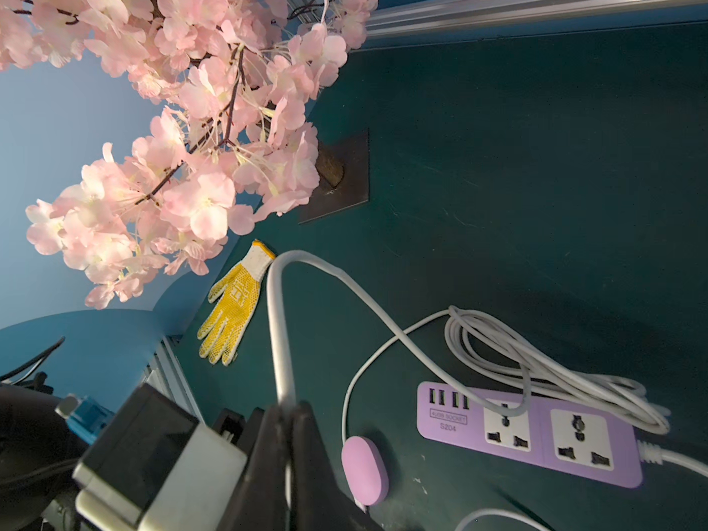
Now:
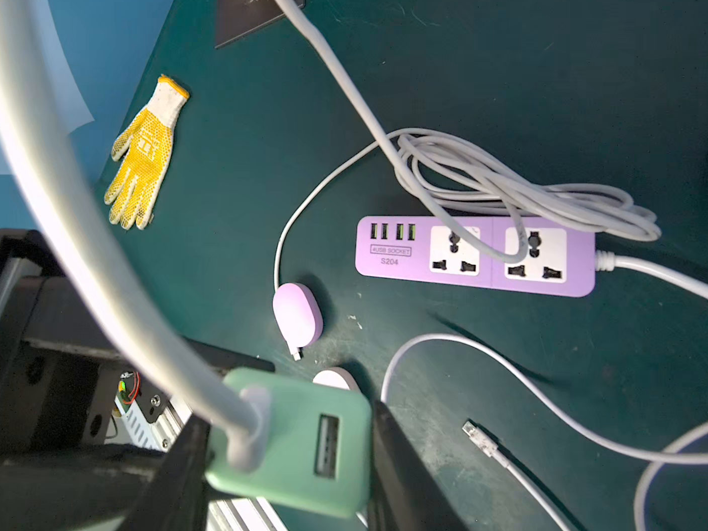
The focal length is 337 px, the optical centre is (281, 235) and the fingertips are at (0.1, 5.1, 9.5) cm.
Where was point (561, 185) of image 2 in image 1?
[589, 374]
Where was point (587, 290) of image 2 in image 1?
[637, 481]
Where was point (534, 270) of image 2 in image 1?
[583, 454]
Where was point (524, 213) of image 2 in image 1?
[564, 396]
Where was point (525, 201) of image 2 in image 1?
[562, 383]
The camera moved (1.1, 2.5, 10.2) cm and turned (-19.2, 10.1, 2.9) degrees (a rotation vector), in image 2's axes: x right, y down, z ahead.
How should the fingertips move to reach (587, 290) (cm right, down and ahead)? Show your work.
Match in image 1: (637, 481)
Lens distortion: small
With the camera's turn undone = (637, 481) rotated by (19.2, -10.1, -2.9) degrees = (500, 306)
Shift in x = 500 − 587 = -87 px
Pixels from centre = 500 − 281 = 219 px
Depth = (focal length × move right − pixels from centre × move ahead) ÷ shift = (337 × 1.1 − 219 × 10.2) ÷ (-87) = (370.7 − 2233.8) ÷ (-87) = -1863.1 ÷ (-87) = 21.4 cm
Right of the camera ≈ 19.4 cm
Down from the camera ≈ 3.3 cm
Offset = (right, down, depth) − fingertips = (19.4, 3.3, 21.4) − (0.1, 5.1, 9.5) = (19.3, -1.8, 11.9) cm
Between the fingers? no
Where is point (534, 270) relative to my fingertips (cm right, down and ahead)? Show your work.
Match in image 1: (583, 454)
Lens distortion: small
With the camera's turn undone = (583, 454) rotated by (19.2, -10.1, -2.9) degrees = (467, 292)
Shift in x = 467 − 534 = -67 px
Pixels from centre = 467 − 281 = 186 px
Depth = (focal length × move right − pixels from centre × move ahead) ÷ shift = (337 × 1.1 − 186 × 10.2) ÷ (-67) = (370.7 − 1897.2) ÷ (-67) = -1526.5 ÷ (-67) = 22.8 cm
Right of the camera = (x − centre x) × depth ÷ focal length = (534 − 281) × 22.8 ÷ 337 = 17.1 cm
Down from the camera = (y − centre y) × depth ÷ focal length = (270 − 235) × 22.8 ÷ 337 = 2.4 cm
Offset = (right, down, depth) − fingertips = (17.1, 2.4, 22.8) − (0.1, 5.1, 9.5) = (17.0, -2.7, 13.3) cm
Between the fingers? no
